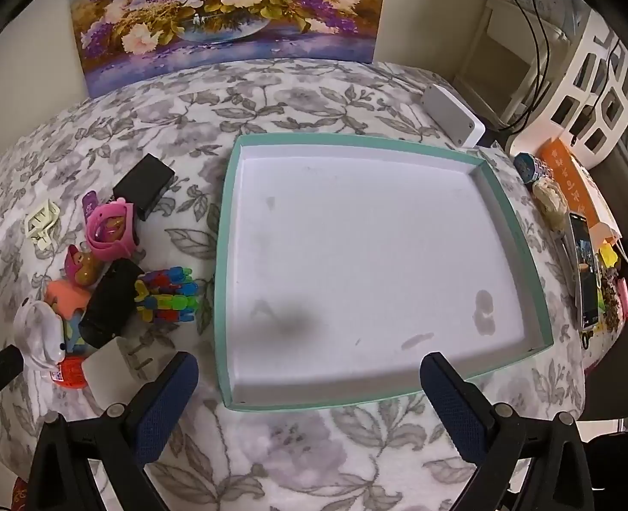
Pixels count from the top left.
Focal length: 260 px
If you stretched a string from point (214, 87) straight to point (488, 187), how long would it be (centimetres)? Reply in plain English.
My estimate is 41.1 cm.
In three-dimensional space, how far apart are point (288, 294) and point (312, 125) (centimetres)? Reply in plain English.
It's about 21.2 cm.
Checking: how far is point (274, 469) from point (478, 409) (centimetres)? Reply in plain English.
Roughly 14.8 cm in a straight line.
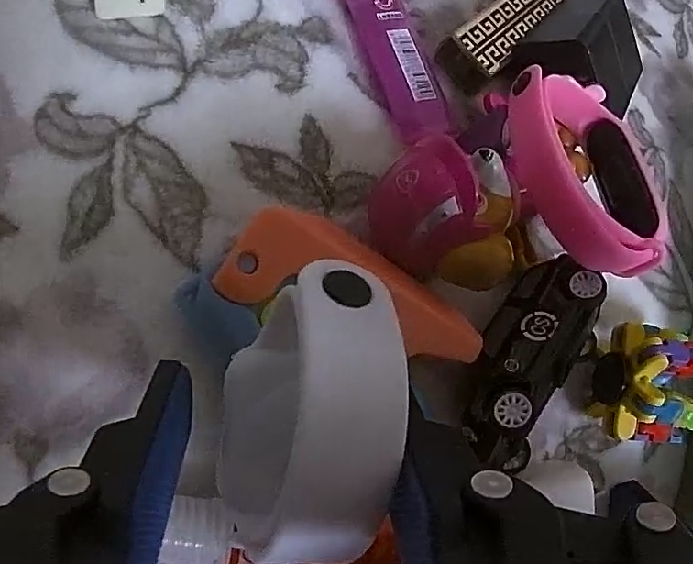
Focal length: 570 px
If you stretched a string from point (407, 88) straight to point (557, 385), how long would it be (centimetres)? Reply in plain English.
My estimate is 10.2 cm.
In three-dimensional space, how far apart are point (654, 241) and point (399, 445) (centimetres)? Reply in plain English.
It's about 10.5 cm.
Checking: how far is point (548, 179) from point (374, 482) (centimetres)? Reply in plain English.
Roughly 9.3 cm in a straight line.
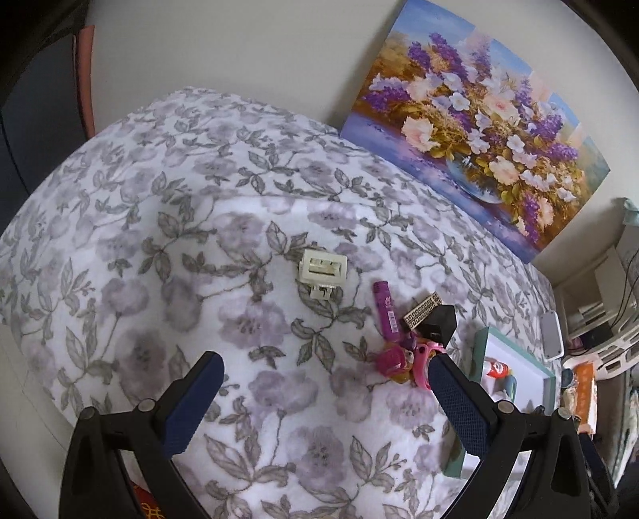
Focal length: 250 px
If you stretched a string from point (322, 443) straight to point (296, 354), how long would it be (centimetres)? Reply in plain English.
My estimate is 9.9 cm.
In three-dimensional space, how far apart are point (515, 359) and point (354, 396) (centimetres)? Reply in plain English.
It's about 34.1 cm.
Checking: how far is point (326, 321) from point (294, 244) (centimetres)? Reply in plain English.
Roughly 10.5 cm in a straight line.
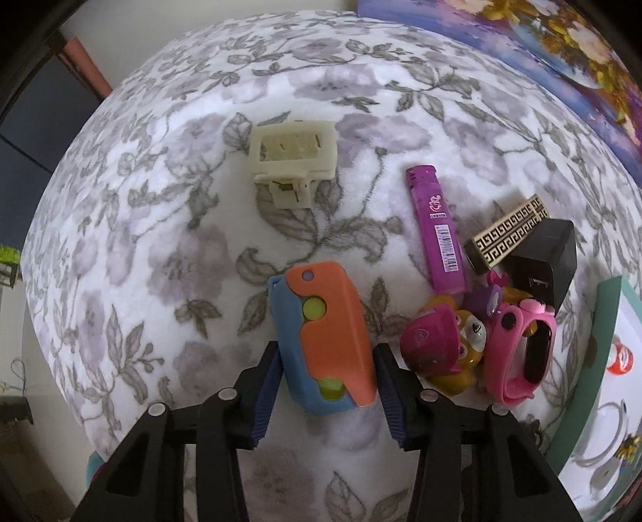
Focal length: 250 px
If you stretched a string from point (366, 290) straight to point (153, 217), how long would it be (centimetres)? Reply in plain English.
My estimate is 16.9 cm.
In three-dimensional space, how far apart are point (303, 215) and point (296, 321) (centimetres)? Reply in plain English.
It's about 7.1 cm.
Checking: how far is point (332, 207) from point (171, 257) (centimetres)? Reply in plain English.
Roughly 11.5 cm in a straight line.
